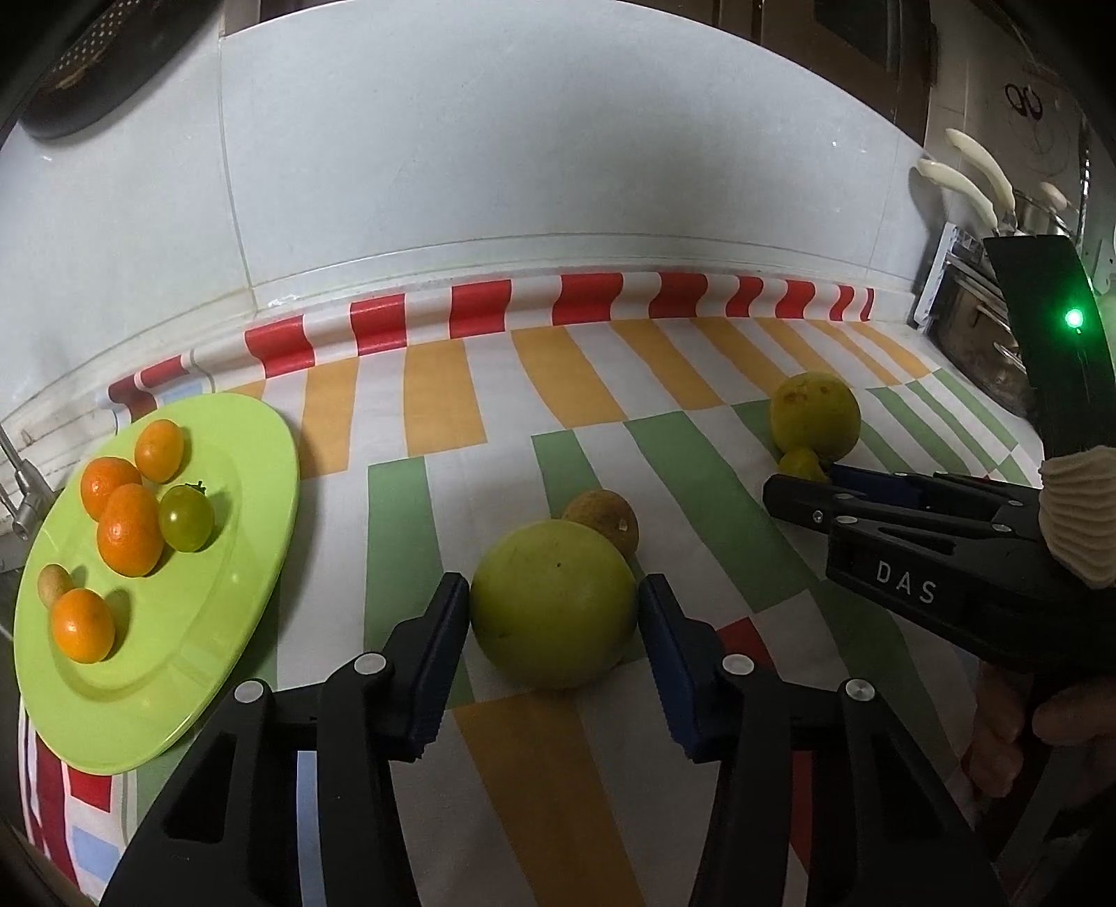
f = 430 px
Planning a pinch grasp: is the large green fruit at (555, 615) narrower than the 3 cm finger gap? True or false?
Answer: False.
Can you tell me whether the green tomato at (185, 517) or the striped cloth at (433, 391) is closer to the camera?
Answer: green tomato
What distance is the lime-green plate at (231, 628) from the camera at? (in centimetres)
Answer: 10.8
Please give distance of the green tomato at (185, 517) from the lime-green plate at (231, 628). (in centimetres)
Answer: 6.0
From this vantage point, how far off is the large green fruit at (555, 615)? (in centimetres)
Answer: 9.9
